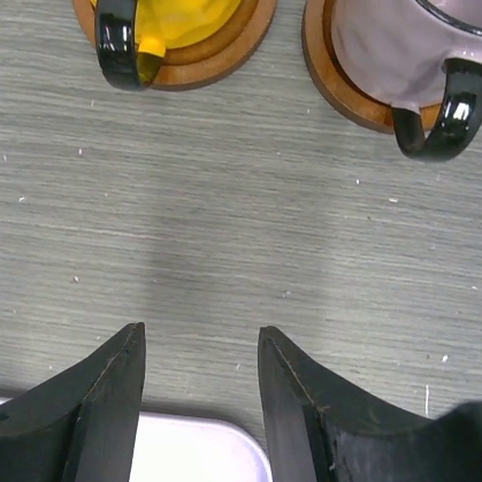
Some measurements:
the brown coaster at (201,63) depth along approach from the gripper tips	153 mm.
